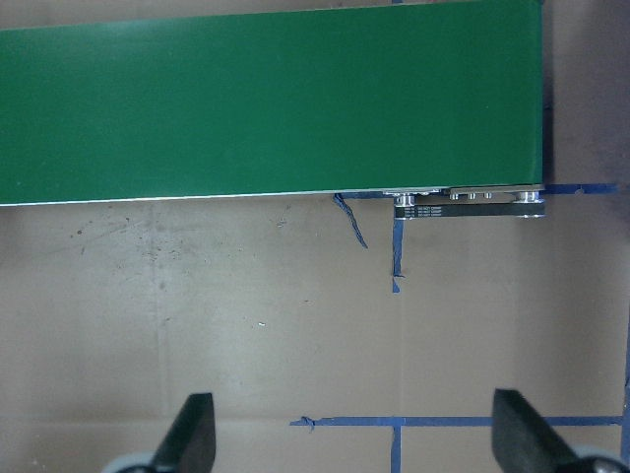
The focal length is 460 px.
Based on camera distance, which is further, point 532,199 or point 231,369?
point 231,369

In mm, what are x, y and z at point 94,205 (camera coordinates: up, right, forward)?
(32, -231, 474)

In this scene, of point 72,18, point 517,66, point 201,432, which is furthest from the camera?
point 72,18

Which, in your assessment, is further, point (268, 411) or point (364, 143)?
point (268, 411)

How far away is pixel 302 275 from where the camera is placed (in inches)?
18.61

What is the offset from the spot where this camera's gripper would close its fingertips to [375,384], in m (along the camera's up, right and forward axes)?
(-0.098, 0.050, 0.320)

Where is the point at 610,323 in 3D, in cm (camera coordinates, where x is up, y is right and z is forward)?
(-8.9, 29.9, 46.4)

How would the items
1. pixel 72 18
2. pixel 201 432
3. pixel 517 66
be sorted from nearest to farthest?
pixel 201 432 < pixel 517 66 < pixel 72 18

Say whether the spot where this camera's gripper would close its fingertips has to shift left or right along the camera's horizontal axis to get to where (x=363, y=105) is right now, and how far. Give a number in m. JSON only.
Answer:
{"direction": "right", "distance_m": 0.027}

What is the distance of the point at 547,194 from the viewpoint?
0.454 m

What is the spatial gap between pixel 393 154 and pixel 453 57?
3.64 inches

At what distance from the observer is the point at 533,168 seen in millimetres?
382

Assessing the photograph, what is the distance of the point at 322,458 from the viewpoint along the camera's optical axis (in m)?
0.490

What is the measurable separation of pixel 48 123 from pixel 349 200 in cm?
28.1

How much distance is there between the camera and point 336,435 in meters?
0.487

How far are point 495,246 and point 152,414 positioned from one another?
1.320ft

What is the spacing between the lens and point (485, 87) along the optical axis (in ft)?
1.245

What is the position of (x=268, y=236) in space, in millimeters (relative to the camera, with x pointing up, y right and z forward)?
(1, -50, 470)

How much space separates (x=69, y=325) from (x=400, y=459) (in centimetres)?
38.0

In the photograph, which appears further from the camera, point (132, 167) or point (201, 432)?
point (132, 167)

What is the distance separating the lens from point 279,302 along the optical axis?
18.75 inches

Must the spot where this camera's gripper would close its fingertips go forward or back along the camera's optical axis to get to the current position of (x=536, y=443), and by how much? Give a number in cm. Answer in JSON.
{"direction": "back", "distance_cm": 4.5}

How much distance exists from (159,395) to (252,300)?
0.480 ft

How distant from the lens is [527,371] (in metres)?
0.472

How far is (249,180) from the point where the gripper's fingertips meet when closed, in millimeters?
264

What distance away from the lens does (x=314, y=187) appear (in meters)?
0.390

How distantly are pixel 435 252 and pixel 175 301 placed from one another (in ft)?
0.898
